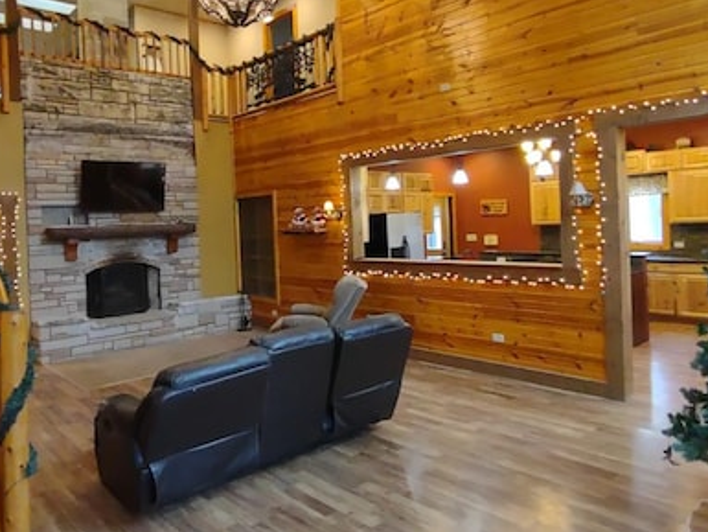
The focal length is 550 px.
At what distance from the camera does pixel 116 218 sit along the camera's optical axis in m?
7.44

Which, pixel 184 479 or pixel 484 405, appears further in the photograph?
pixel 484 405

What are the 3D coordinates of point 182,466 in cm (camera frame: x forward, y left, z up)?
(298, 94, -108)

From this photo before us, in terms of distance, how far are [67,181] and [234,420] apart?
5.37m

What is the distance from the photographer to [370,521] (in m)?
2.97

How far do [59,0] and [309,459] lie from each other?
30.9 feet

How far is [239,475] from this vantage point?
3374mm

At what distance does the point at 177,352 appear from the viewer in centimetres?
704

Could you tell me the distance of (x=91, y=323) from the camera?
279 inches

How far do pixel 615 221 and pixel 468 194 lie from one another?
4.92m

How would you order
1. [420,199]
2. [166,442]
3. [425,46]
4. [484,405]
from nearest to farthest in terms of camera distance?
1. [166,442]
2. [484,405]
3. [425,46]
4. [420,199]

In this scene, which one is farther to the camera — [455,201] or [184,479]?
[455,201]

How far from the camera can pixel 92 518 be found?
2949 mm

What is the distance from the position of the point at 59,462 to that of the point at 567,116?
4943 mm

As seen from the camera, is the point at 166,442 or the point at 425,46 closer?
the point at 166,442

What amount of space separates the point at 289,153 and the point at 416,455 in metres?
5.03

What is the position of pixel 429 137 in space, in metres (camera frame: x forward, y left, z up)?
(6.06, -0.80, 1.42)

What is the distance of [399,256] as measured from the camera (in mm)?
7568

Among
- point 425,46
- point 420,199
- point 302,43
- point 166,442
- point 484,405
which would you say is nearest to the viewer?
point 166,442

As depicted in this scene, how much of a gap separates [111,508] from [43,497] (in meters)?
0.47

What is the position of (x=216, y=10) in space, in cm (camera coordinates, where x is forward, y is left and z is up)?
(421, 111, 205)

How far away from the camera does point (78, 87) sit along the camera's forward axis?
7014 mm

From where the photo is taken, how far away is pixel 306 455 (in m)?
3.79
